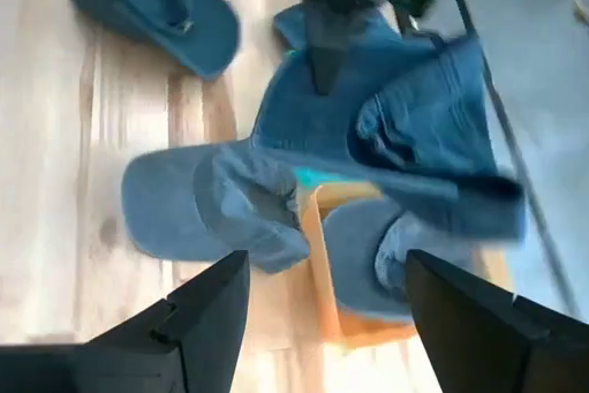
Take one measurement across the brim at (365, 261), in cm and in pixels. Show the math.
True span: about 15.0 cm
Edges: (360, 199), (371, 316)
Span in the image = sqrt((371 - 360)^2 + (316 - 199)^2) = 118 px
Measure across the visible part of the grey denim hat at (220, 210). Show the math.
True span: about 20.1 cm
Edges: (126, 220), (296, 202)
Span in the image = sqrt((296 - 126)^2 + (220 - 202)^2) = 171 px
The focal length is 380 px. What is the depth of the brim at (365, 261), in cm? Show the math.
Distance from the camera = focal length * true span / span in the image = 380 * 15.0 / 118 = 48.3 cm
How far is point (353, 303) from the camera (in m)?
0.425
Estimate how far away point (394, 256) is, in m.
0.499
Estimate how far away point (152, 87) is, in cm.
49.2
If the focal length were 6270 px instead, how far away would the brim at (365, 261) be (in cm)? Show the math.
Distance from the camera = focal length * true span / span in the image = 6270 * 15.0 / 118 = 797.0 cm
